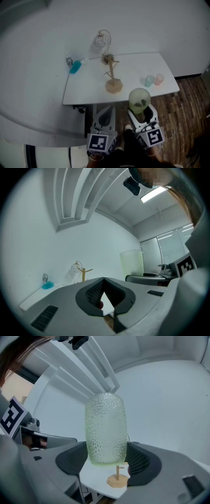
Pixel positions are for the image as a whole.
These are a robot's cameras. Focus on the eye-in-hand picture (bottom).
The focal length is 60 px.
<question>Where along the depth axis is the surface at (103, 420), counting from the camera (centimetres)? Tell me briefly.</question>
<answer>Close to 7.5cm.</answer>
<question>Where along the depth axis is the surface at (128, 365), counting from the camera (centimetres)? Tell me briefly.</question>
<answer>Close to 118.0cm.</answer>
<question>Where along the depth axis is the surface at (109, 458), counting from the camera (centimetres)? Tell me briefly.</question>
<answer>Close to 7.3cm.</answer>
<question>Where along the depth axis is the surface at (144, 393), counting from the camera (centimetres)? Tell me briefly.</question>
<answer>Close to 76.0cm.</answer>
